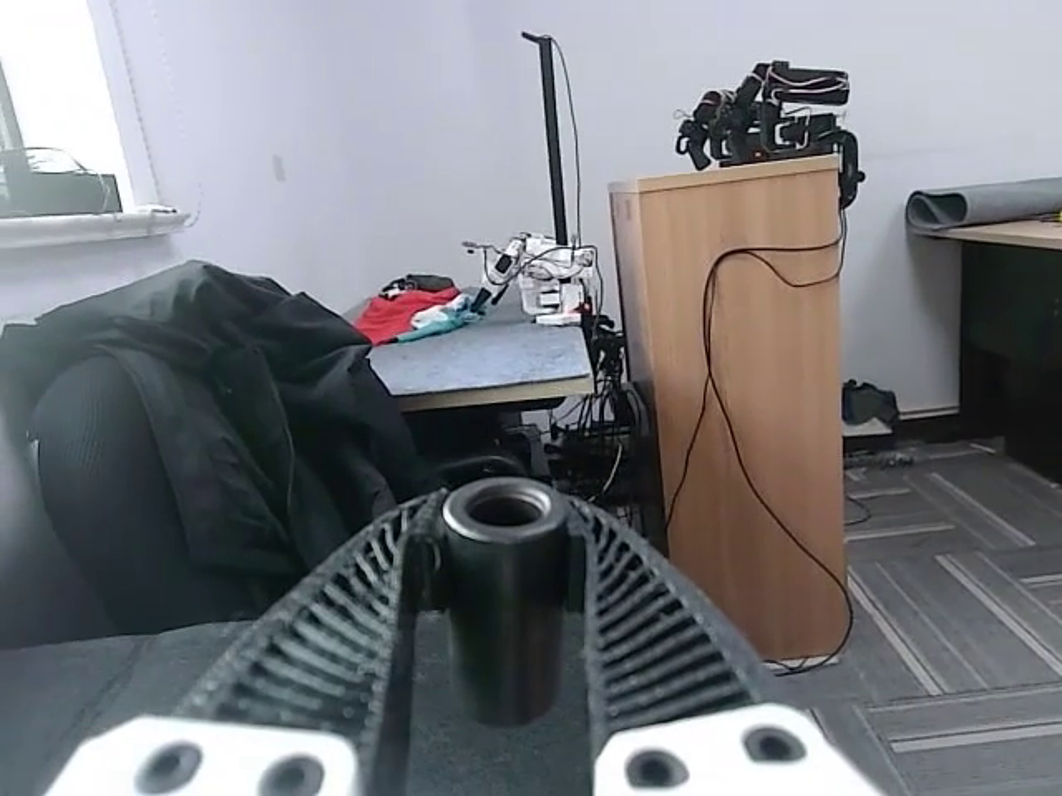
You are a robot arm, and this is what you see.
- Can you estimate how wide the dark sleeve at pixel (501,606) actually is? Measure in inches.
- 0.8 inches wide.
